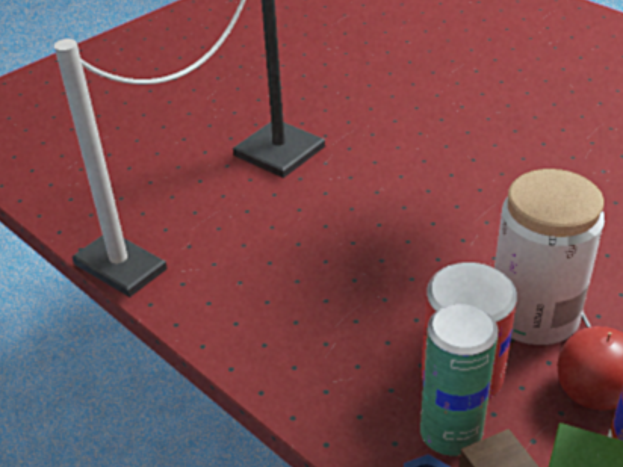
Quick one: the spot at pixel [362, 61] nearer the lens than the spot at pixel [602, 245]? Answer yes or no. No.
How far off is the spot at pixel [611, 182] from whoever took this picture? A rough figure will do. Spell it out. Three feet.
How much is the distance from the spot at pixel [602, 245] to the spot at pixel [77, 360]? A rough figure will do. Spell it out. Four feet.
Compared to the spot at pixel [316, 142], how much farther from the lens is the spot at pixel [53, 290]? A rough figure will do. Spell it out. Three feet.
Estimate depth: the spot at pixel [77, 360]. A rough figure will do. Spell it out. Six feet.
